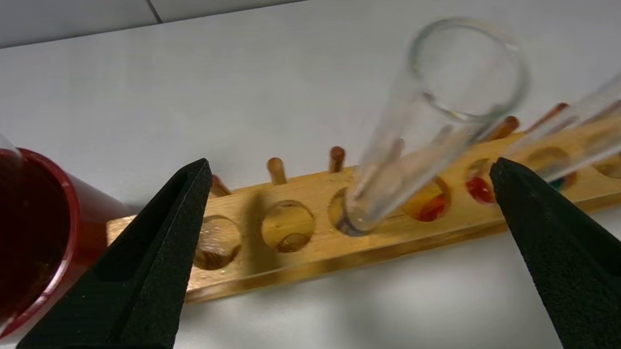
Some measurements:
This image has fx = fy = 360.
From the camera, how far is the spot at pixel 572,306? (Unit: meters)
0.079 meters
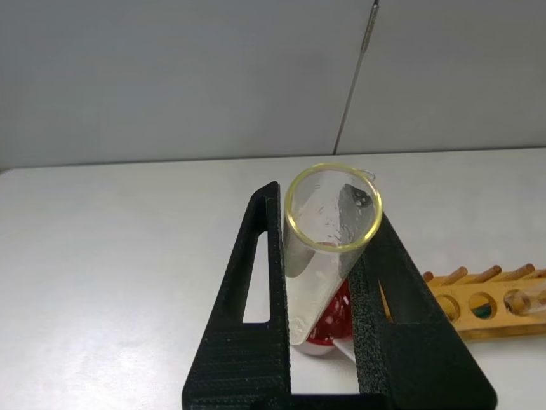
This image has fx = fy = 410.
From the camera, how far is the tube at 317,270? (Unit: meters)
0.108 meters
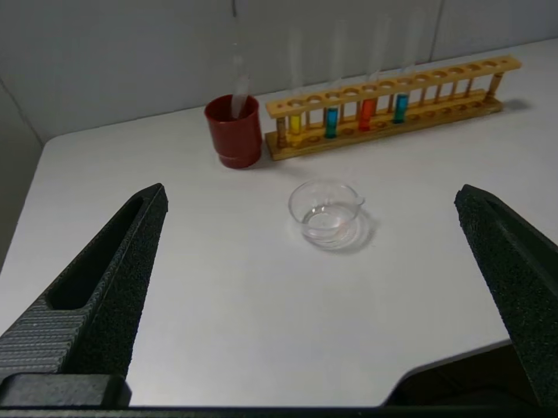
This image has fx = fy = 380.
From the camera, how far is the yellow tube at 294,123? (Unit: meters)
0.577 meters
